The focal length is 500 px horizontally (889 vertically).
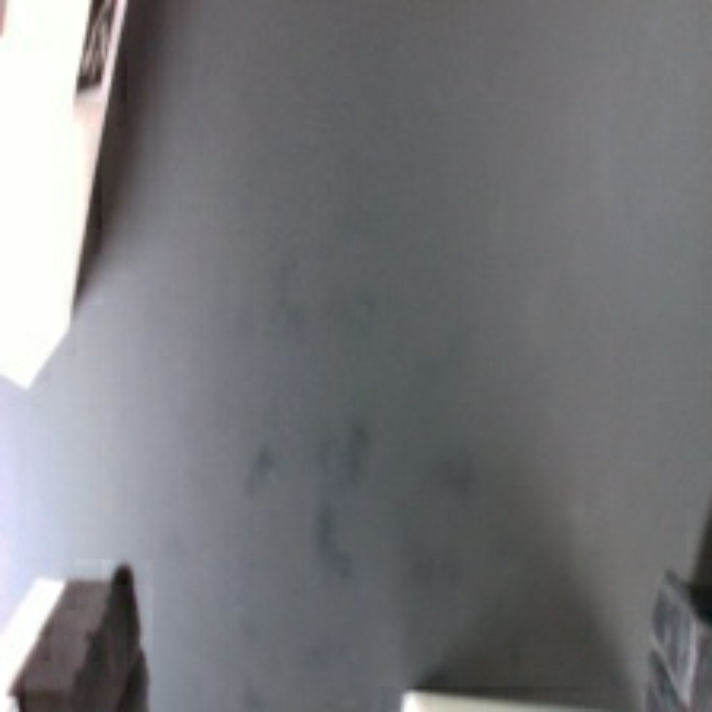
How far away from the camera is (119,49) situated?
16.8 centimetres

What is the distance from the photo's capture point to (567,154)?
18.7cm

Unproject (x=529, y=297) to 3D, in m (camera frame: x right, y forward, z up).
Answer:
(0.066, 0.197, 0.012)

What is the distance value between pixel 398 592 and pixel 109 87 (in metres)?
0.157

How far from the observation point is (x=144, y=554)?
0.206 meters

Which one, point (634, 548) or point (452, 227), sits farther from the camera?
point (634, 548)

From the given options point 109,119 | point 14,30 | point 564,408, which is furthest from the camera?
point 564,408

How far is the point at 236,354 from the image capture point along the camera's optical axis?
0.192 meters

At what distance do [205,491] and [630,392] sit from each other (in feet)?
0.577

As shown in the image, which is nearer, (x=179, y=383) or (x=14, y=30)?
(x=14, y=30)

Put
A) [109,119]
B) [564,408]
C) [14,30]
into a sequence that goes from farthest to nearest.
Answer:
[564,408], [109,119], [14,30]

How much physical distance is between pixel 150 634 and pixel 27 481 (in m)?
0.059

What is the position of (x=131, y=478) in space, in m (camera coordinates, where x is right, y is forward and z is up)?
(-0.090, 0.199, -0.028)

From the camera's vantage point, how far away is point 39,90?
14.1 cm

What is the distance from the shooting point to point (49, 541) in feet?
0.662

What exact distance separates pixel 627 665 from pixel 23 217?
0.860 feet

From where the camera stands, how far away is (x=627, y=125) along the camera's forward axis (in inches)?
7.33

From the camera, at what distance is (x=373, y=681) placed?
227mm

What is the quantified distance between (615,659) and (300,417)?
0.528ft

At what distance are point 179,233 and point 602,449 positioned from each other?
17.6cm

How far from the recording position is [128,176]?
177mm

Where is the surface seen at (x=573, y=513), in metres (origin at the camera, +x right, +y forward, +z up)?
(0.092, 0.218, -0.040)
